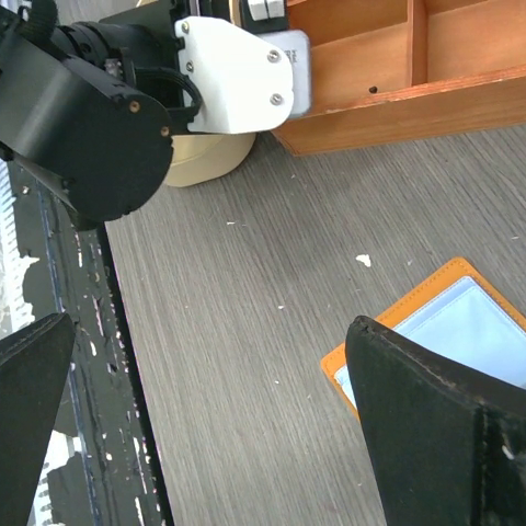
the orange wallet horizontal offset from tool tip: 14 centimeters right
L/R offset from the fingertips to the card holder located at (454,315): 13 centimeters right
forward gripper travel left to the orange wallet: 9 centimeters
